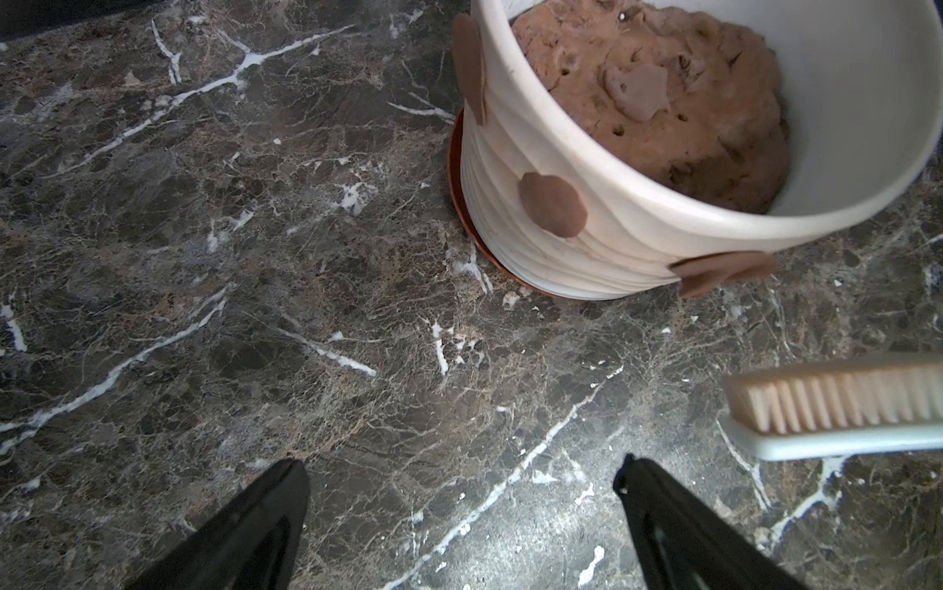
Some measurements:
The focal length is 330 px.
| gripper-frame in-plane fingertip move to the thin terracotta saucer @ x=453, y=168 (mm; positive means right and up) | (-8, +45) |
